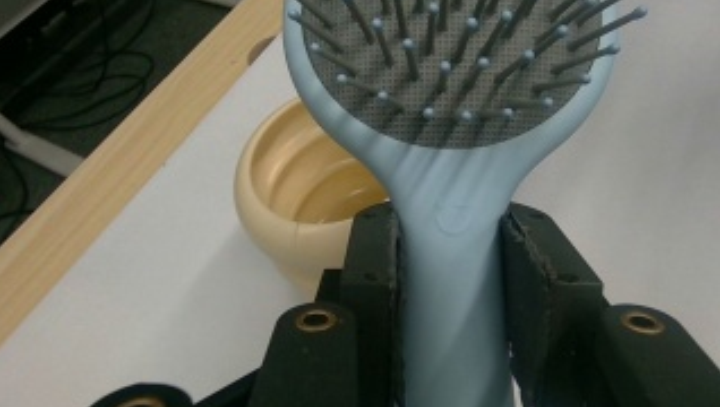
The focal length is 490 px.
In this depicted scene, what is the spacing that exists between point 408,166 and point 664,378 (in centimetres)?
5.4

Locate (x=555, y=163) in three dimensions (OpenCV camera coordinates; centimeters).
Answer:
(12.8, -2.6, 31.2)

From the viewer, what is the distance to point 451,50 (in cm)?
9.1

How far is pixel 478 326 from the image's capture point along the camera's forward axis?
0.09m

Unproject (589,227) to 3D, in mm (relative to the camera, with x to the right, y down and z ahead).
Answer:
(138, 14, 283)

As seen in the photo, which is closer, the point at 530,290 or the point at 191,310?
the point at 530,290

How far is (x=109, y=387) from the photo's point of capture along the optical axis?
300 millimetres

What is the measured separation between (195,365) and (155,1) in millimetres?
1824

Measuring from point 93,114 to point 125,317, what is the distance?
141.3 cm

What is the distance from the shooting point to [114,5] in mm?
1844

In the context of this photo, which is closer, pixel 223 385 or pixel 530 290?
pixel 530 290

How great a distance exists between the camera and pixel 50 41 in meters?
1.79

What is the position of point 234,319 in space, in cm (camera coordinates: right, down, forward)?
(-7.5, 7.1, 30.5)

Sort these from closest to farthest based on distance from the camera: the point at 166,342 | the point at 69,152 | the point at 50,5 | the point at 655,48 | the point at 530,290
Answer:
1. the point at 530,290
2. the point at 166,342
3. the point at 655,48
4. the point at 69,152
5. the point at 50,5

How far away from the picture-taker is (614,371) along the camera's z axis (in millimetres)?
60

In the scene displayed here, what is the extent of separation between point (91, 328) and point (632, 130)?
1.225 feet

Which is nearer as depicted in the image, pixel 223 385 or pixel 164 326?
pixel 223 385

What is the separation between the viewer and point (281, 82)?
0.41 meters

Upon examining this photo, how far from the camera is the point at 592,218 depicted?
28.5 cm

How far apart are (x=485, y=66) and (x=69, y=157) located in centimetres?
156.9

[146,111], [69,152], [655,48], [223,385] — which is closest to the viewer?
[223,385]

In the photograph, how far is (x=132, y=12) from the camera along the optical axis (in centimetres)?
179.9

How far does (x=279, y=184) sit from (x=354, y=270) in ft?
0.58
